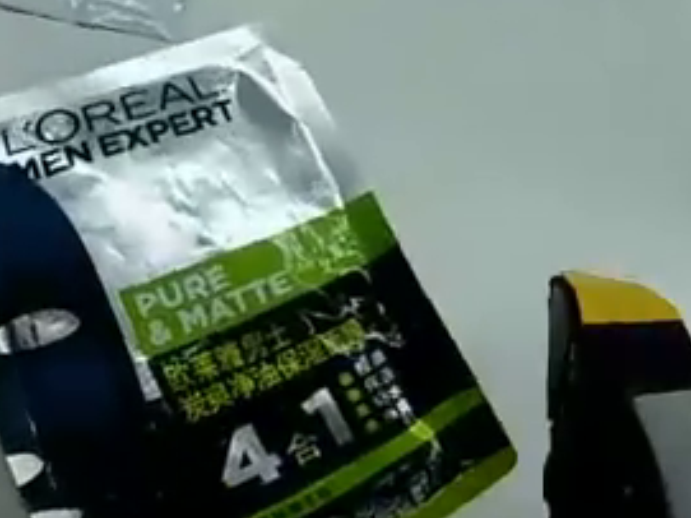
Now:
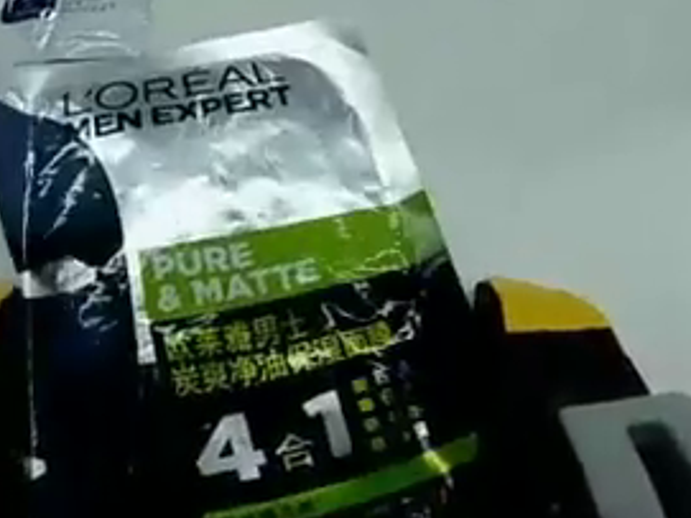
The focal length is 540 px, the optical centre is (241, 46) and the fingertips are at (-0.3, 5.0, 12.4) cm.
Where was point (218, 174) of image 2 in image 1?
[178, 201]
